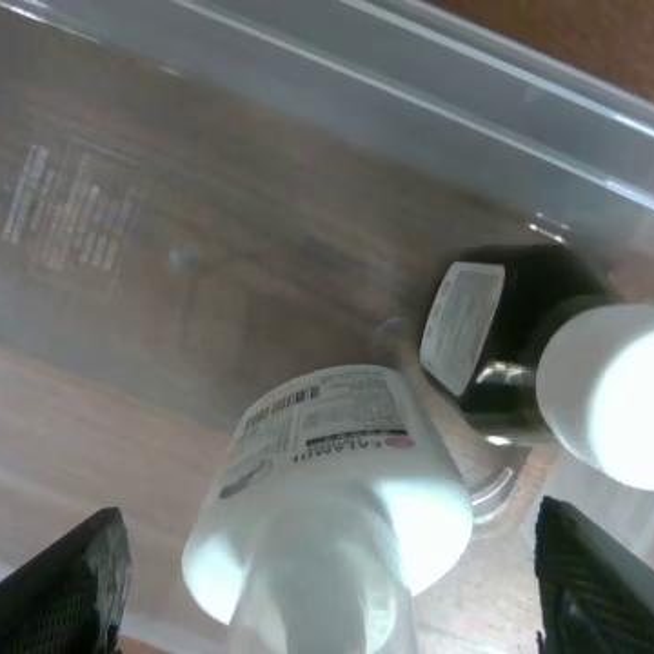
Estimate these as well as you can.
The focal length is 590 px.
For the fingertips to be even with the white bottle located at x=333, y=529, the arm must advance 0.5 in.
